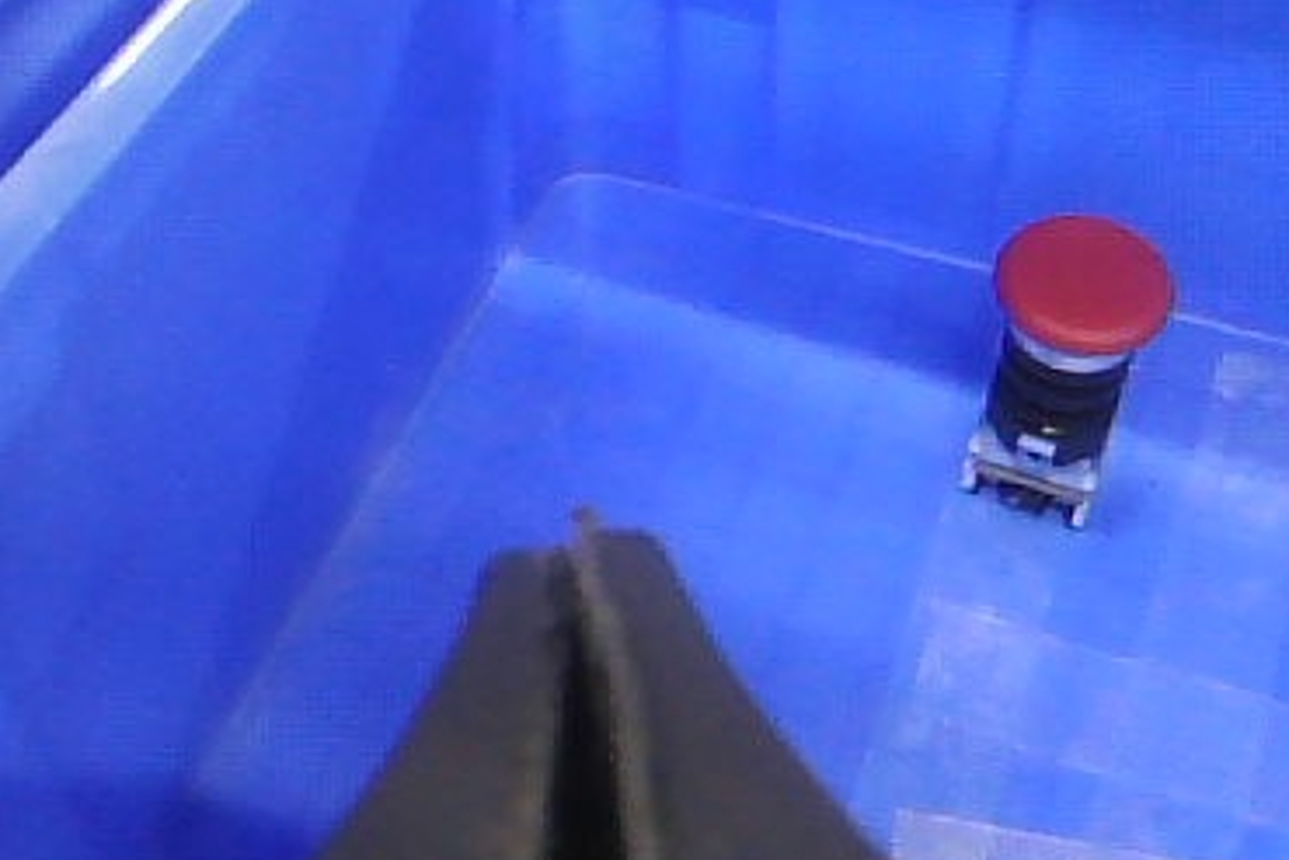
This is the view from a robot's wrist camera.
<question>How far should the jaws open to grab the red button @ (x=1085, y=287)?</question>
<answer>3.7cm</answer>
